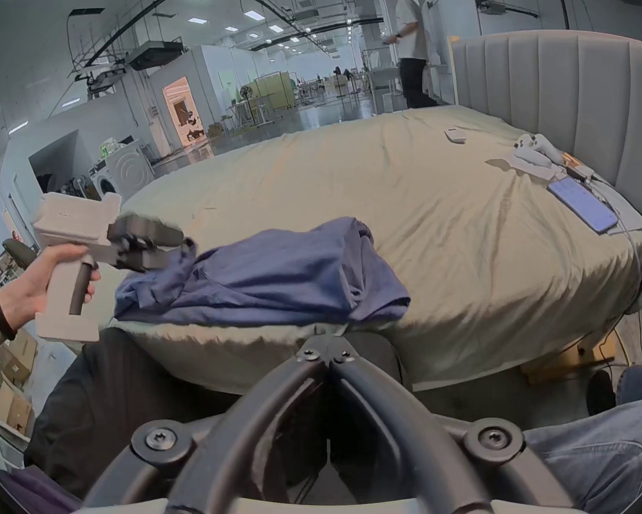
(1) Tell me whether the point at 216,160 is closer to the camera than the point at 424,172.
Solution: no
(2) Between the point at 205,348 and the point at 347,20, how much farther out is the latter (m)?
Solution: 4.250 m
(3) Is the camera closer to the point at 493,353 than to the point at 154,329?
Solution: yes
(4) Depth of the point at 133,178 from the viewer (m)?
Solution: 2.245 m
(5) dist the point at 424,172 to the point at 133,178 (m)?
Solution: 3.127 m
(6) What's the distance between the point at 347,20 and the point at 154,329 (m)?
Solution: 7.956 m
